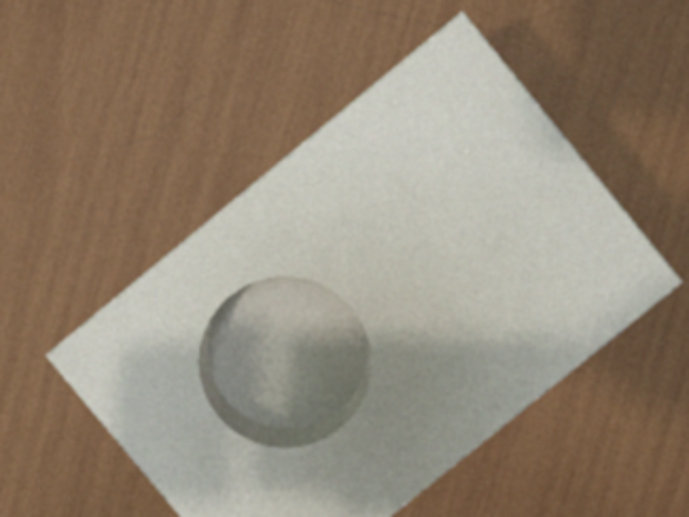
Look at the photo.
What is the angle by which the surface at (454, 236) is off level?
0°.
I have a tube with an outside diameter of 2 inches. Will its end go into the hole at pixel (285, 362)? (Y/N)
N.
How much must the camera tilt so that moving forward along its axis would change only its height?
6°.
